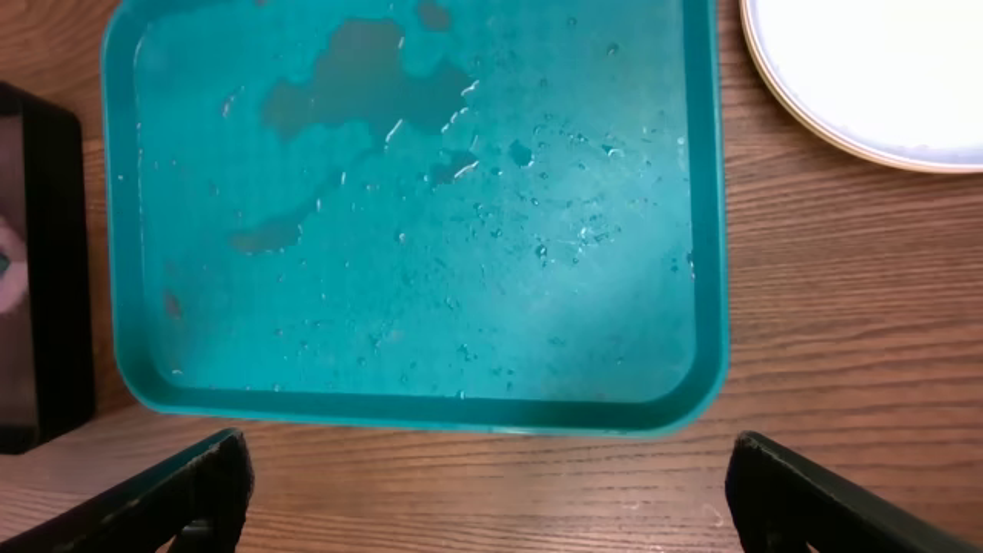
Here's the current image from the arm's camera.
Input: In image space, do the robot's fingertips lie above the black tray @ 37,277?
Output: no
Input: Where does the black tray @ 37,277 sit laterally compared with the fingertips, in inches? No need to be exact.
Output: 13 inches left
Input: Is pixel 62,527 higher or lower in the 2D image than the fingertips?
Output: lower
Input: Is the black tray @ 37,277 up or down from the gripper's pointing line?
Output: down
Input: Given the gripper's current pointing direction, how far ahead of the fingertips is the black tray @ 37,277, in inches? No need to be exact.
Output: 10 inches
